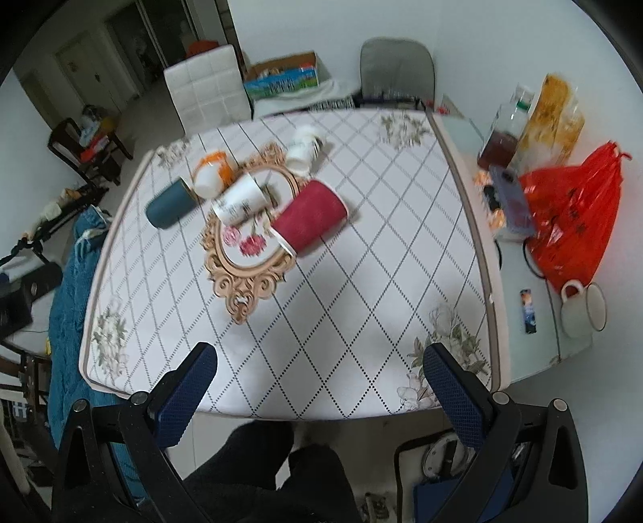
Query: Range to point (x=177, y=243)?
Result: Depth: 44.9 centimeters.
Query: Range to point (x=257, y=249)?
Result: Depth: 42.5 centimeters.
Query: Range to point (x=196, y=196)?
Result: Depth: 49.2 centimeters.
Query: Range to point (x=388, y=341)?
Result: Depth: 34.9 centimeters.
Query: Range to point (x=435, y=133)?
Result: Depth: 51.8 centimeters.
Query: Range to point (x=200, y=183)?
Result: Depth: 43.1 centimeters.
